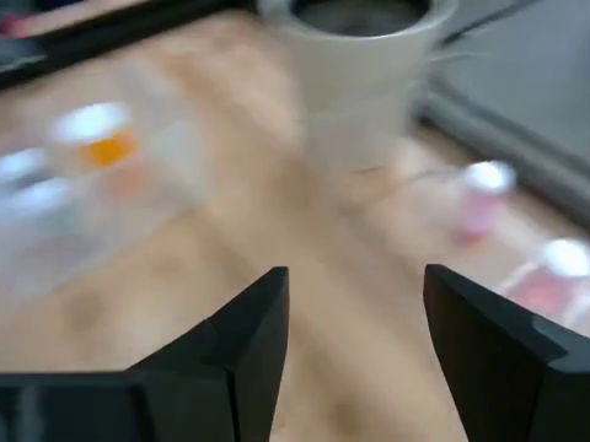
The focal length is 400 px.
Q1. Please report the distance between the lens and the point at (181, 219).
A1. The range from the camera to the point at (181, 219) is 35.7 centimeters.

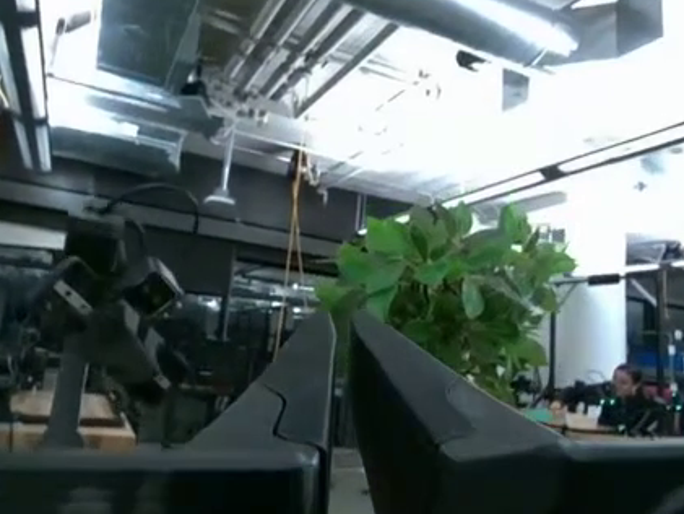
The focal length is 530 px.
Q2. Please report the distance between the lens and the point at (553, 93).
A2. The range from the camera to the point at (553, 93) is 367.2 centimeters.

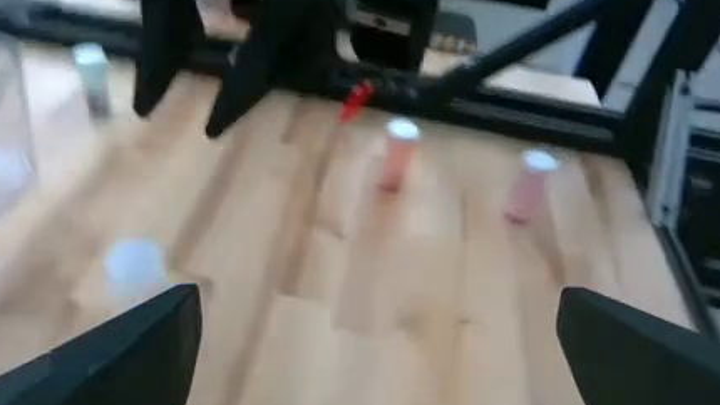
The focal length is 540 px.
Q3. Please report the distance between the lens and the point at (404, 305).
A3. The range from the camera to the point at (404, 305) is 39.5 centimeters.

